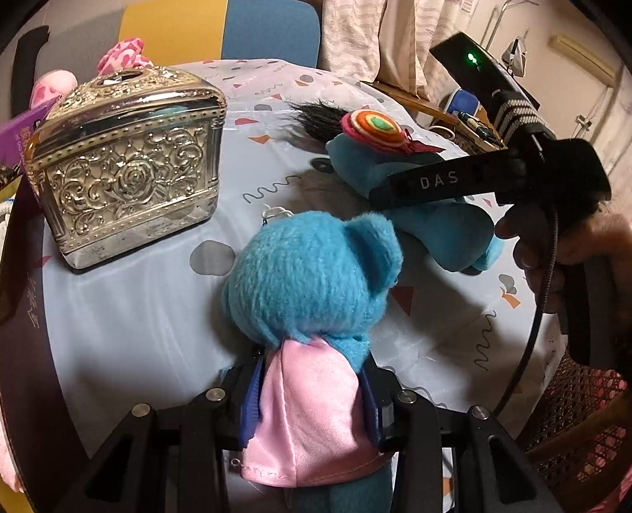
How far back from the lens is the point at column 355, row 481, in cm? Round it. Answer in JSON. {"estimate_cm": 6}
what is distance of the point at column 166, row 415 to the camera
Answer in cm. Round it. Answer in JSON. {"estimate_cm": 6}
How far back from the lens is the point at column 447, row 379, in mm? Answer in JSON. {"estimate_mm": 128}
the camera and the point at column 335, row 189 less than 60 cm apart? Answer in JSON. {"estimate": true}
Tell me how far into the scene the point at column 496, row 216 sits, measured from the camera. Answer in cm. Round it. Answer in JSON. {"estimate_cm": 33}
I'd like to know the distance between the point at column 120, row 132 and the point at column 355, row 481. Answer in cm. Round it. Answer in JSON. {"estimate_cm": 18}
